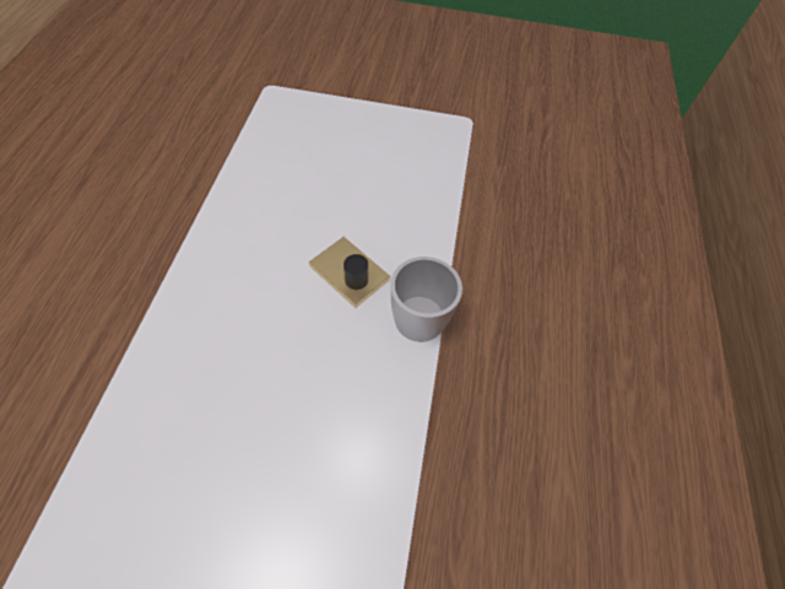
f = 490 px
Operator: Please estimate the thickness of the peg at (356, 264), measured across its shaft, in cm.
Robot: 2.6
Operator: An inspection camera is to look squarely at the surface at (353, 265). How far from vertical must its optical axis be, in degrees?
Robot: 1
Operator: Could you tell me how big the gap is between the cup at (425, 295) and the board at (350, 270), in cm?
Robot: 2.8
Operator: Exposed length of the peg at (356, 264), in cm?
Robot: 2.9
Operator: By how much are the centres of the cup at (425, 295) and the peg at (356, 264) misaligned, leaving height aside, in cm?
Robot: 8.0
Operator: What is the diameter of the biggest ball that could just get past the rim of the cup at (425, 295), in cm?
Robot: 6.0
